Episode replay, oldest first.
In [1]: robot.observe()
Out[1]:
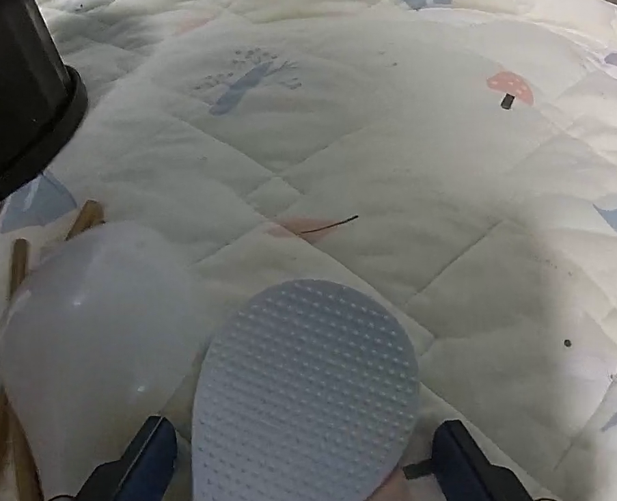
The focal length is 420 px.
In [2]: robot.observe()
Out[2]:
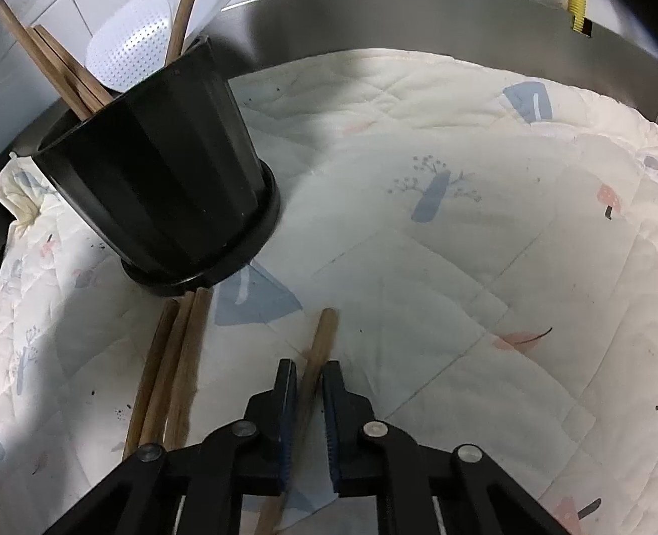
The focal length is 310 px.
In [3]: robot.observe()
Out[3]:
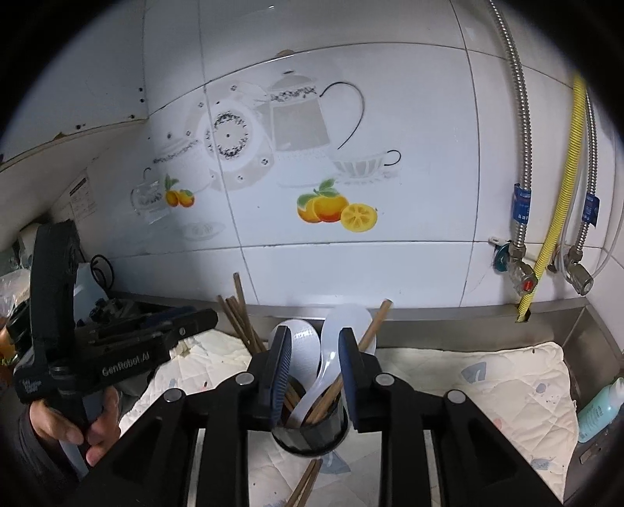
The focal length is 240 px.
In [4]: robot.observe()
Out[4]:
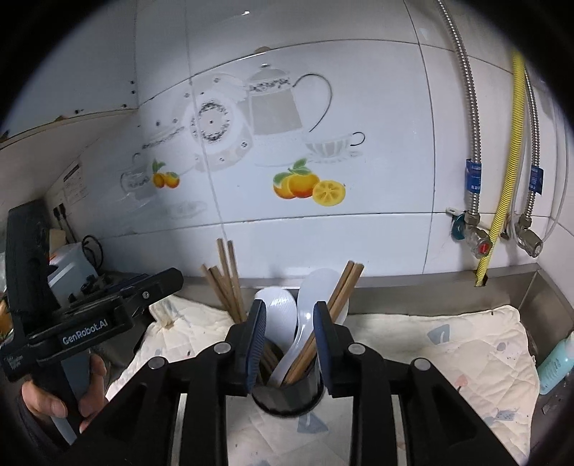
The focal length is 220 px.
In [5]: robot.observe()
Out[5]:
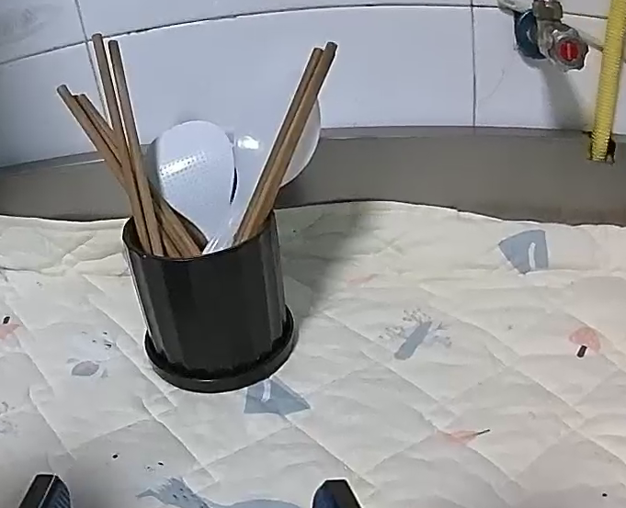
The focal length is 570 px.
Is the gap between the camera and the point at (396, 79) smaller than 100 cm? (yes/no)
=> yes
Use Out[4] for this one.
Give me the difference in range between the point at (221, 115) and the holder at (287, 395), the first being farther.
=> roughly 4.8 cm
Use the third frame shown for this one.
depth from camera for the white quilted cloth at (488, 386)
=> roughly 27.5 cm
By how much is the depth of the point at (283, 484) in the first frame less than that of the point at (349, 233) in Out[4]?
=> 21.5 cm
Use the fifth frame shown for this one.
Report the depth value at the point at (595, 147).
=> roughly 46.5 cm
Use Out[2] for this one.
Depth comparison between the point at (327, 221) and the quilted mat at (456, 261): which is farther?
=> the point at (327, 221)
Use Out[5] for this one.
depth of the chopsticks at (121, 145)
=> roughly 37.6 cm
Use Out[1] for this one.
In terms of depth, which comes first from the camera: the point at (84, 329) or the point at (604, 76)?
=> the point at (84, 329)
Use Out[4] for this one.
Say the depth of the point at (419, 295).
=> roughly 31.2 cm
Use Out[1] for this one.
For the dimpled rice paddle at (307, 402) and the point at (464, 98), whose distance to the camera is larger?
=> the point at (464, 98)
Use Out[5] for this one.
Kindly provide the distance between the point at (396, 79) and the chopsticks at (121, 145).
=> roughly 23.8 cm
